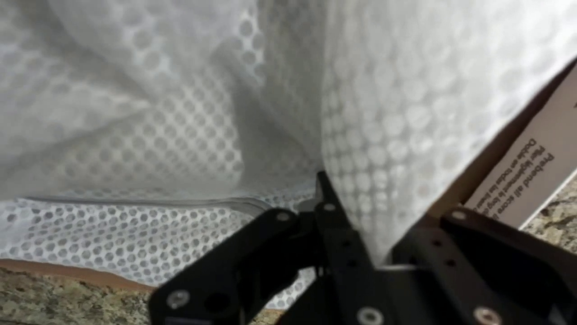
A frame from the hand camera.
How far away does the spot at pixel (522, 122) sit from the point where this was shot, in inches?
about 5.9 in
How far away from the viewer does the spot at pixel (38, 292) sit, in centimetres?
about 28.2 cm
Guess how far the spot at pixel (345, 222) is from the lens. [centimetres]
about 12.0 cm
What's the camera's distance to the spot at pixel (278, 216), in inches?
about 4.8 in
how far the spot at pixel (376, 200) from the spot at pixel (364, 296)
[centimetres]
about 4.5 cm
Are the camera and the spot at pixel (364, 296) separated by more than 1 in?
yes
